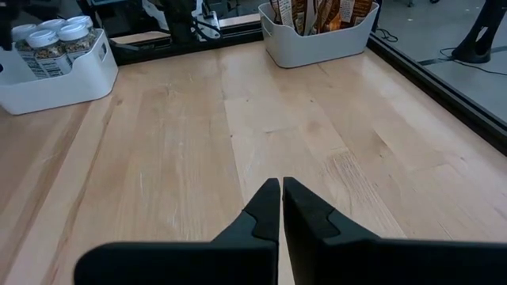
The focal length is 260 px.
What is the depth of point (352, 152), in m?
0.315
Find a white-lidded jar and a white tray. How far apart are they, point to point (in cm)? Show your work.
White-lidded jar: pixel (74, 35), depth ≈ 41.7 cm
White tray: pixel (28, 94), depth ≈ 41.3 cm
Offset across the image ≈ 12.2 cm
Depth offset = 41.7 - 41.3 = 0.4 cm
Total distance = √(offset across the image² + depth offset²) = √(12.2² + 0.4²) = 12.2 cm
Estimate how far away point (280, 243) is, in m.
0.241
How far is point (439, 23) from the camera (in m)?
2.574
